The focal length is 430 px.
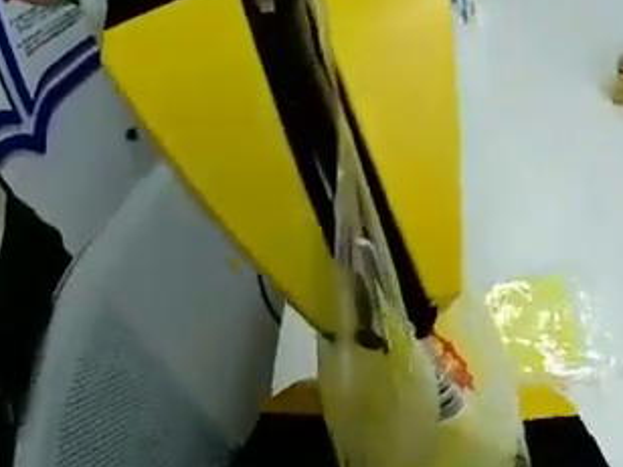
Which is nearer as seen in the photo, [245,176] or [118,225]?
[245,176]

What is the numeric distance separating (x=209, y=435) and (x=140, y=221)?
18.8 cm

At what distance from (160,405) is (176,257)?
0.418 feet

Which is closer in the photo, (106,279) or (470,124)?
(106,279)

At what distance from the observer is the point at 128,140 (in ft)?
6.24

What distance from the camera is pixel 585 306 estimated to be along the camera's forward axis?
319mm

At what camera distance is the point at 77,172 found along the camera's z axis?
5.064ft

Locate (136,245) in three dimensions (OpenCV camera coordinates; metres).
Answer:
(-0.149, 0.013, 0.340)

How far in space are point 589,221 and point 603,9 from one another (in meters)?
0.86

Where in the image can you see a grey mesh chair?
(126, 417)

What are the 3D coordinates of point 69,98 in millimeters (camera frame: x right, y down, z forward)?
(-1003, -488, 1458)

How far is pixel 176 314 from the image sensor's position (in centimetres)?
35.4

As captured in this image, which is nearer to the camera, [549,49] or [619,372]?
[619,372]

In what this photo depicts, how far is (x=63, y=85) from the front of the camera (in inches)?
55.55

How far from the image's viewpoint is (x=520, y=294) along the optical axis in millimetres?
310

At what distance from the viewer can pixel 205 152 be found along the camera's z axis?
0.06 m

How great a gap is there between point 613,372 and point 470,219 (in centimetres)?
22.3

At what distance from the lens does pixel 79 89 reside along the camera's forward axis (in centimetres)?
151.7
